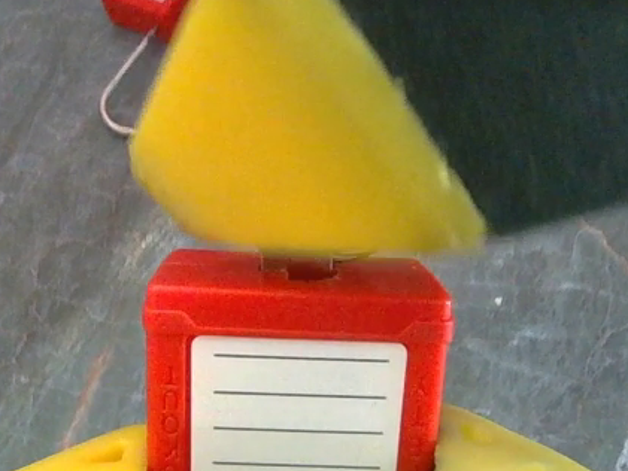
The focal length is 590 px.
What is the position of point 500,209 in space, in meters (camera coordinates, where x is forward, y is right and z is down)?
(0.050, 0.016, -0.002)

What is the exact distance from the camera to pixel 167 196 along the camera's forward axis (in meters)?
0.068

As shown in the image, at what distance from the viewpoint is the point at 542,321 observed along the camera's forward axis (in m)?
0.227

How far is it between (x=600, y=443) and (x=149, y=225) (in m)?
0.188

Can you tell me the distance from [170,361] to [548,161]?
4.8cm

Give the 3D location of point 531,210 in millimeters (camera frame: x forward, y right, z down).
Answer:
(50, 18, -2)

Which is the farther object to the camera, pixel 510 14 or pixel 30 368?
pixel 30 368

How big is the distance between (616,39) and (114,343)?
0.210 m

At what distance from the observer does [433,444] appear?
7.3 centimetres

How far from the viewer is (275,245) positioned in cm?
6.4

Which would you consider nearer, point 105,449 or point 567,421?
point 105,449

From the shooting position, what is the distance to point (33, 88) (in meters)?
0.277

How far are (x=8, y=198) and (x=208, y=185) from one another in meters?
0.224

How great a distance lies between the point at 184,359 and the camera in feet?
0.230

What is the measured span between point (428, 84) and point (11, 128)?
0.270 metres

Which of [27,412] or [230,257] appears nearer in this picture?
[230,257]

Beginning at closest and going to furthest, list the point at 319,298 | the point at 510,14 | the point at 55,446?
the point at 510,14 < the point at 319,298 < the point at 55,446

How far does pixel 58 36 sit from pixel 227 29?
0.288 meters

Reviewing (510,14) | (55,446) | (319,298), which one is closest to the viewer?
(510,14)

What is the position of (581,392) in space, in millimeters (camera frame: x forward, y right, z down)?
(215, 95, 56)

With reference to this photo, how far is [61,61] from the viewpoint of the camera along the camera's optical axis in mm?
285

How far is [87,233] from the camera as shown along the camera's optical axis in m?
0.242

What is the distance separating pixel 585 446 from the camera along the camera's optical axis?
0.677ft
